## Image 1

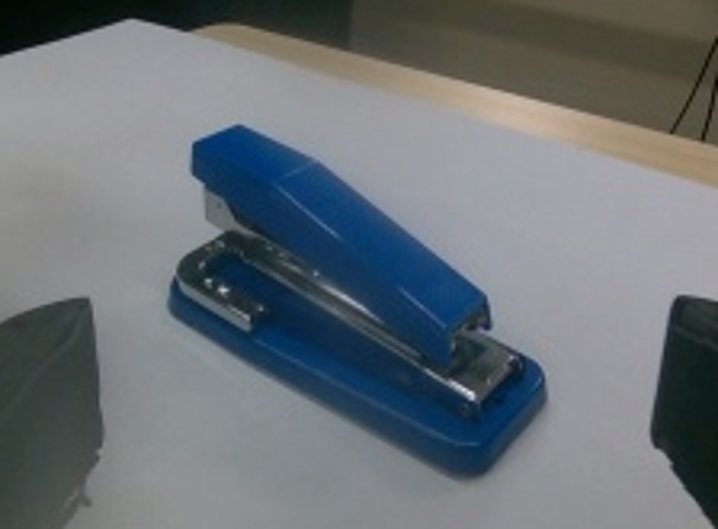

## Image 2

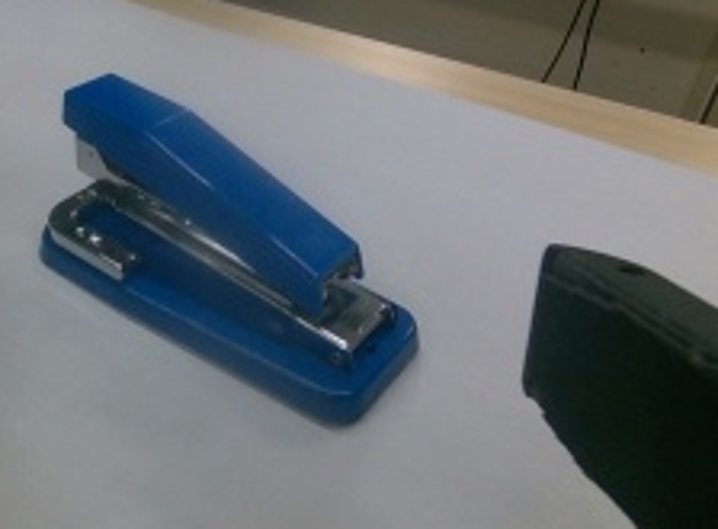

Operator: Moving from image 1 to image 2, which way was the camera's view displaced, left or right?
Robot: right
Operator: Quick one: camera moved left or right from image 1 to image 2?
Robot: right
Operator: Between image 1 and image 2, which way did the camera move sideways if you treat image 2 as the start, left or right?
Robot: left
